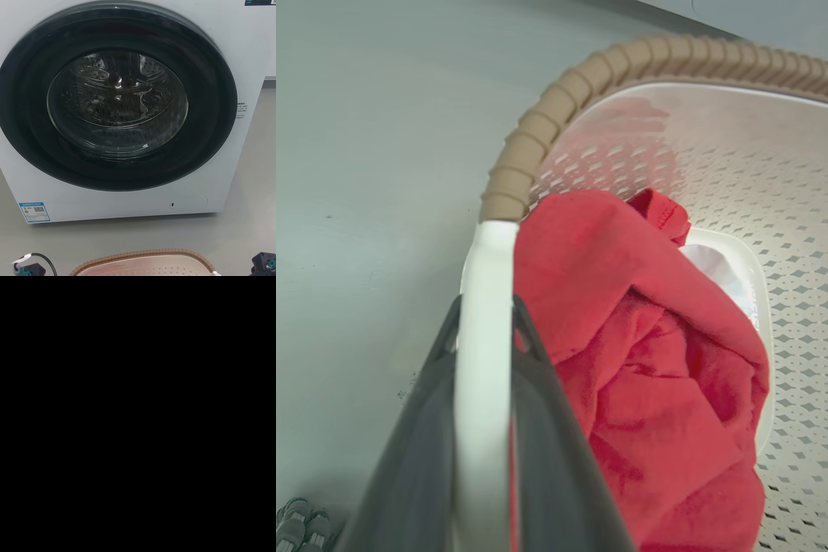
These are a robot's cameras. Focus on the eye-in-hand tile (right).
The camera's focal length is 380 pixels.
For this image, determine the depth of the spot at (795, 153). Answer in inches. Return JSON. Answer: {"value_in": 8.1}
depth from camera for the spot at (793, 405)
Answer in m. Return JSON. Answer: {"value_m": 0.305}
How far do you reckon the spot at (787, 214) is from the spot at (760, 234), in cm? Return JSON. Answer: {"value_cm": 2.8}
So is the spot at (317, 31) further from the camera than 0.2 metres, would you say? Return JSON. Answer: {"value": true}
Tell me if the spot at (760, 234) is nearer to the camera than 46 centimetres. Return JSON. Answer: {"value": true}
